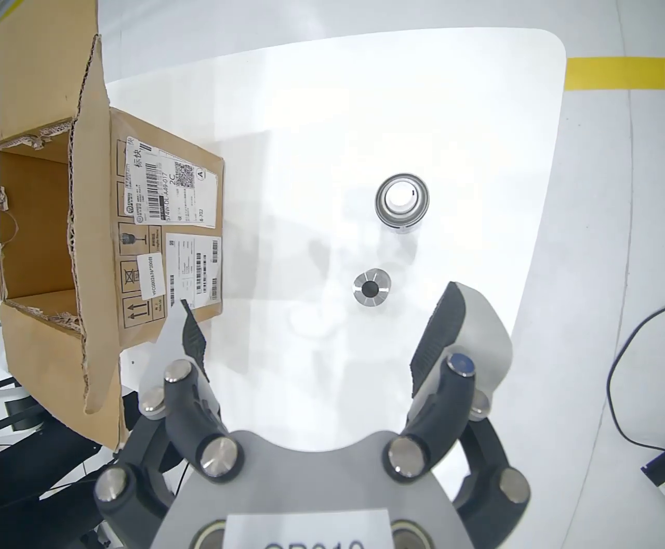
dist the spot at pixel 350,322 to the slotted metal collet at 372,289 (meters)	0.078
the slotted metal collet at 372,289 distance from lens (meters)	0.274
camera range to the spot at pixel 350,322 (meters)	0.334
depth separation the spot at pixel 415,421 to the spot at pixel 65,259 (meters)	0.355
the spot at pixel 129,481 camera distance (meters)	0.063
